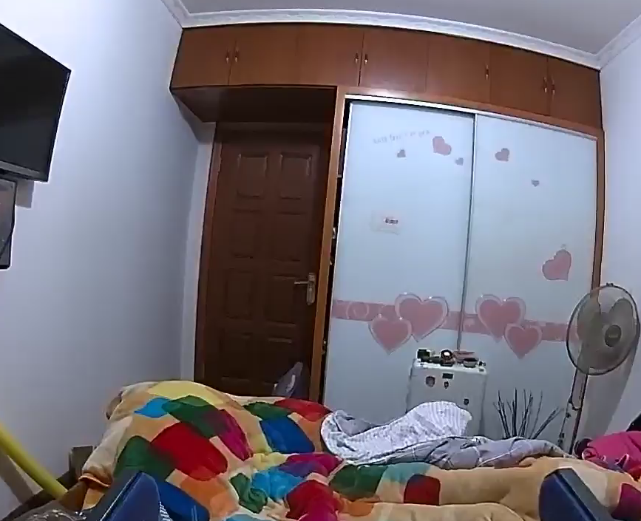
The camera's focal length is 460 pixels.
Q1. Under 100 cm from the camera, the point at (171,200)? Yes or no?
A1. no

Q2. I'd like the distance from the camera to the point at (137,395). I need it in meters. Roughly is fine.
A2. 1.13 m

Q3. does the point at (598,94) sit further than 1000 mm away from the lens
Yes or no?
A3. yes

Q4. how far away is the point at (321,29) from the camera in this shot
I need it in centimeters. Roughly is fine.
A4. 244 cm

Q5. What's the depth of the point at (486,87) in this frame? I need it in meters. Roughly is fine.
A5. 2.34 m

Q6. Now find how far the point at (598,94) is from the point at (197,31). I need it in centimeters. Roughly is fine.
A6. 246 cm

